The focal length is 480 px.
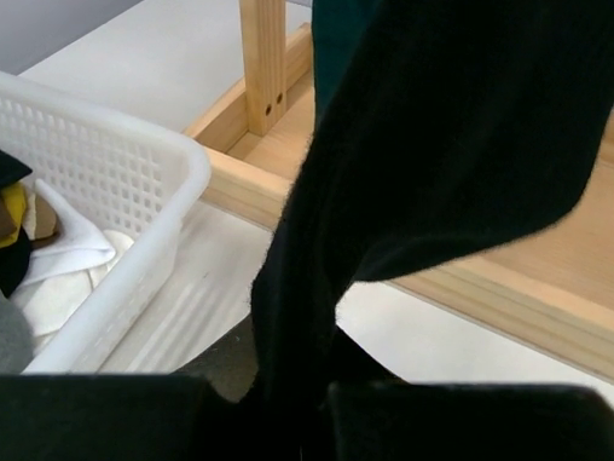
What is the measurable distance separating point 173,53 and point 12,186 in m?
0.28

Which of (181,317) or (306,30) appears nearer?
(181,317)

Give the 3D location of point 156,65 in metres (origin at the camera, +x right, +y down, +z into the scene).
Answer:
(-0.176, -0.192, 0.546)

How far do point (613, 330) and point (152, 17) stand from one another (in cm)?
62.0

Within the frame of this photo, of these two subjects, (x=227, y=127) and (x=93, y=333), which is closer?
(x=93, y=333)

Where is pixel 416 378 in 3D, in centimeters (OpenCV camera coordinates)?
(7.2, 9.7, 31.5)

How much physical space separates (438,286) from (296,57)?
0.29 m

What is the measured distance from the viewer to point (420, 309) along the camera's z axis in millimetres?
348

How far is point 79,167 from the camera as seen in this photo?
1.155ft

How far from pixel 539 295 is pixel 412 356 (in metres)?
0.09

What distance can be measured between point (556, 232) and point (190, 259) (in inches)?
11.78

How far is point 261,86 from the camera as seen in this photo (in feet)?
1.38

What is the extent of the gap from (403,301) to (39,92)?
0.30 metres

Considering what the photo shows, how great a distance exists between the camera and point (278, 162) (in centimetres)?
43.8

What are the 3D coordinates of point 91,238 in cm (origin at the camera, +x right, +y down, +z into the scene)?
(-16.2, 0.6, 35.3)

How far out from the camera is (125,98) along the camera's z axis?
0.51m

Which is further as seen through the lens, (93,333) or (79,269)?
(79,269)

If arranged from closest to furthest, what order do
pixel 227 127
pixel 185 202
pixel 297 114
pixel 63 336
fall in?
pixel 63 336, pixel 185 202, pixel 227 127, pixel 297 114

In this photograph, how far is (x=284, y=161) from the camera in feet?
1.44

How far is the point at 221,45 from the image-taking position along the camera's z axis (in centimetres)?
57.8

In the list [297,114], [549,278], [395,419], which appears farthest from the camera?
[297,114]

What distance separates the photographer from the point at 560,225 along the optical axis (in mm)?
396

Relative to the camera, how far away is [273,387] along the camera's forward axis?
72 mm
